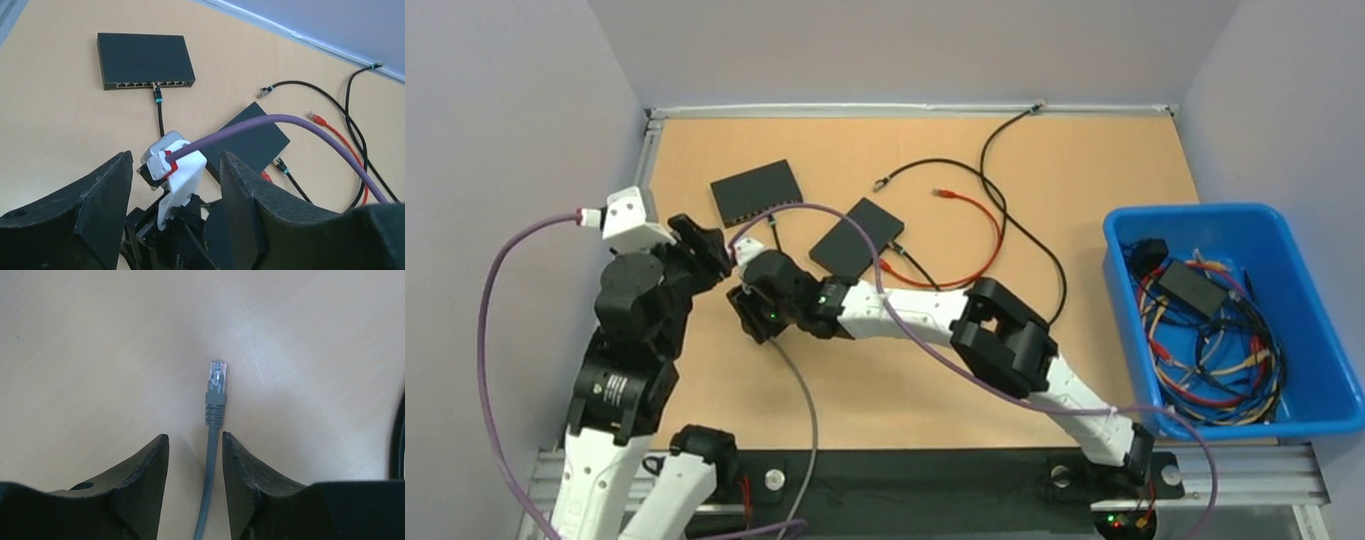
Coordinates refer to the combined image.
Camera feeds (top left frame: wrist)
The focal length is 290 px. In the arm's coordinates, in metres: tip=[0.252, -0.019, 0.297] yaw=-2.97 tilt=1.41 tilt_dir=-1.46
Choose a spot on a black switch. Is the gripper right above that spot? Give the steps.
Black switch: at (145, 61)
Where the gripper would land: (114, 236)
Error right in the picture ≈ 0.017 m
Error up in the picture ≈ 0.279 m
Picture right, in the arm's axes = (cos(yaw), sin(yaw)) = (cos(-2.97), sin(-2.97)) = (-0.985, -0.171)
Picture up, in the arm's axes = (-sin(yaw), cos(yaw)) = (0.171, -0.985)
Move = error right × picture right + error up × picture up = 0.017 × (-0.985, -0.171) + 0.279 × (0.171, -0.985) = (0.031, -0.278) m
Goal = tip + move = (0.252, -0.019) + (0.031, -0.278) = (0.283, -0.297) m
Length of the move = √(0.031² + (-0.278)²) = 0.280 m
Lined up (within 0.02 m)? 0.280 ≥ 0.02, so no
